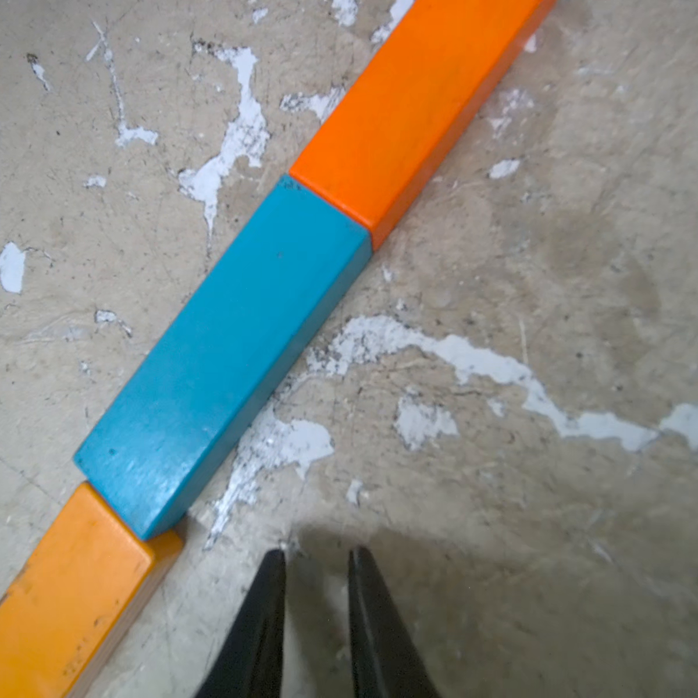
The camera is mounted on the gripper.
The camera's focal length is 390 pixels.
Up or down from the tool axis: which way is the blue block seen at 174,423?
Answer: up
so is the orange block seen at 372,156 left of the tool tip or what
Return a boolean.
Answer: false
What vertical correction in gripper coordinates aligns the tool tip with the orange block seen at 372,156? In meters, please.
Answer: 0.08 up
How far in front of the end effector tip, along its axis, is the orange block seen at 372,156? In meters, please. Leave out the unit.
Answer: 0.05
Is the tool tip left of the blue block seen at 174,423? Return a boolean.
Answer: false
